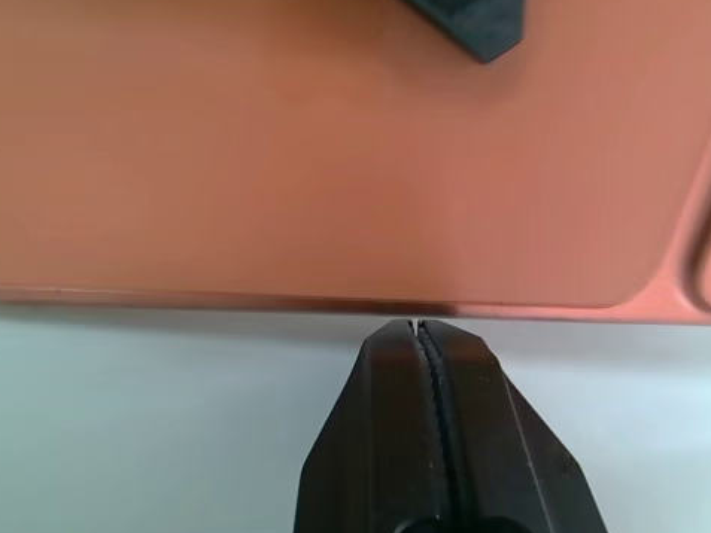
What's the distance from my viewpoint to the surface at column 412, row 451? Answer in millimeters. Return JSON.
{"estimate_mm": 62}
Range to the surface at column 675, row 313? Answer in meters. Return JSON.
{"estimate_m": 0.112}
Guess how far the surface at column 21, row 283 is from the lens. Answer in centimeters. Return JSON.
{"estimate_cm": 8.3}
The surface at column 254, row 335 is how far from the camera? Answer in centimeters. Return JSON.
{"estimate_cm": 9.3}
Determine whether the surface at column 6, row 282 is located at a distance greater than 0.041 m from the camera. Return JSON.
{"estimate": true}
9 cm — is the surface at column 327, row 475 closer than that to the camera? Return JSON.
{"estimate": true}
